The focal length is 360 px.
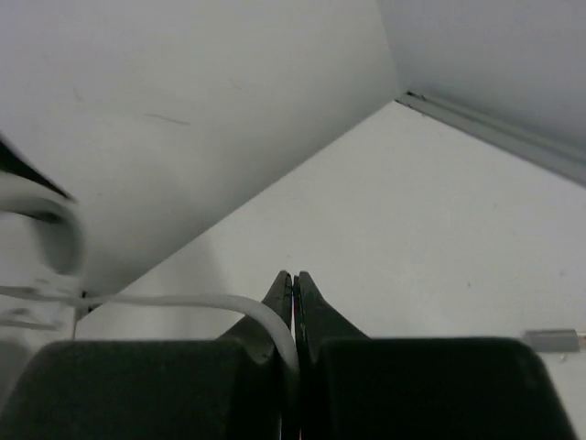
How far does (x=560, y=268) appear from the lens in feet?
1.105

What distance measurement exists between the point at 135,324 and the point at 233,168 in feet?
1.086

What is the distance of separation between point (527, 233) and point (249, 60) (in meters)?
0.501

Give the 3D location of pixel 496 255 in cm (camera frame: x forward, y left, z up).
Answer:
(37.3, -20.8, -3.4)

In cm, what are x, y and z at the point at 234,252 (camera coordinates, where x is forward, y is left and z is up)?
(56.8, 9.9, -4.7)

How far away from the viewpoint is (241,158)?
0.707 metres

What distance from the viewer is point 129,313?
586 millimetres

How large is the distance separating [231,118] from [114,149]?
0.681 ft

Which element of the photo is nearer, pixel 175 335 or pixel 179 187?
pixel 175 335

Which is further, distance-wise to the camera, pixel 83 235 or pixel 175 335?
pixel 83 235

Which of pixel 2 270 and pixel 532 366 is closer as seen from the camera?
pixel 532 366

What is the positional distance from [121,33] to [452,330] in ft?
1.948

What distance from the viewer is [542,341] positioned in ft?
0.999

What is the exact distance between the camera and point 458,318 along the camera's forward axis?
1.145 feet

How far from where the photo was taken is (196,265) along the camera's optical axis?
1.939ft

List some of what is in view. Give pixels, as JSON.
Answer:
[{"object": "cable", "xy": [183, 300]}]

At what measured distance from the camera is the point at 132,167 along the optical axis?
2.097 feet

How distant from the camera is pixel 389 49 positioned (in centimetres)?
69.6
